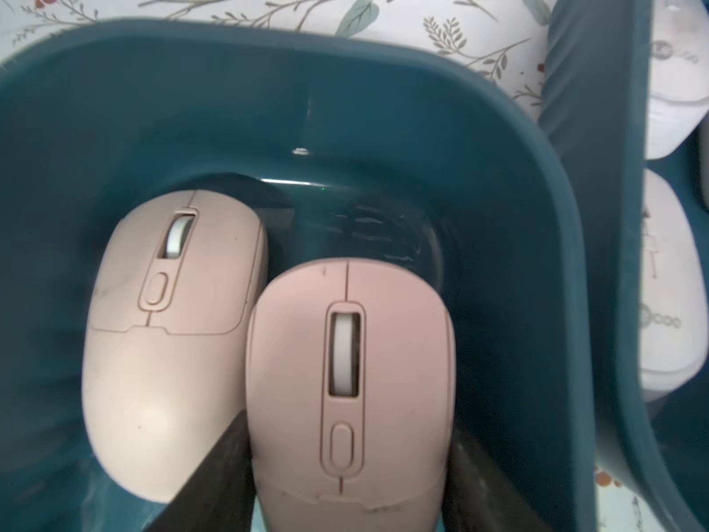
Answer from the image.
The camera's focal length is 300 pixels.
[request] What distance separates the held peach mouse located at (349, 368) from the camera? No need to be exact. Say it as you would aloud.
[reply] eight centimetres
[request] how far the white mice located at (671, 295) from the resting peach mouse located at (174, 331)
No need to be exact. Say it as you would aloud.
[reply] eighteen centimetres
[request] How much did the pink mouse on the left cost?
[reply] I can't tell its price from the photo.
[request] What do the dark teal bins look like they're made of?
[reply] They seem to be made of smooth plastic.
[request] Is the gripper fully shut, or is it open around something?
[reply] It isn't fully shut; its dark fingers are apart, on either side of a pink mouse.
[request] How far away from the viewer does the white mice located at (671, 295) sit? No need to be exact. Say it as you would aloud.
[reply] eleven centimetres
